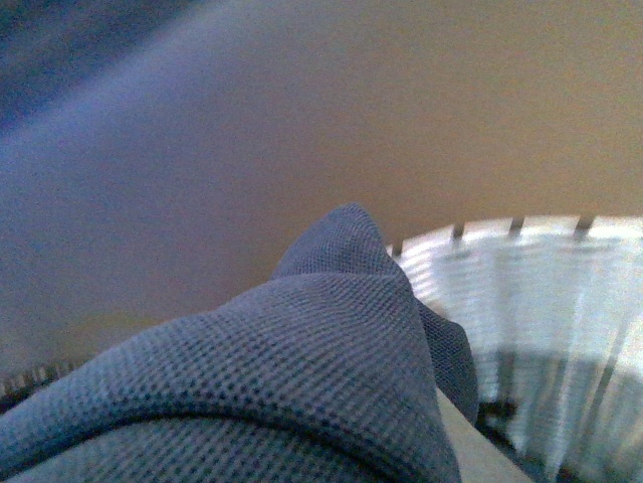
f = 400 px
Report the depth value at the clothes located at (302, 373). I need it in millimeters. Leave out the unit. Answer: 54
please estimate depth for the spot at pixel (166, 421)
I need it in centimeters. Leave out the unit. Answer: 5.2
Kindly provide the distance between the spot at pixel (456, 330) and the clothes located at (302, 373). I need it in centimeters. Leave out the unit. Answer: 9.6
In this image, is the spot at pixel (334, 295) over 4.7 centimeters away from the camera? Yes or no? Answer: Yes.
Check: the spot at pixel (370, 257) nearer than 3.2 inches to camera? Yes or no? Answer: No.
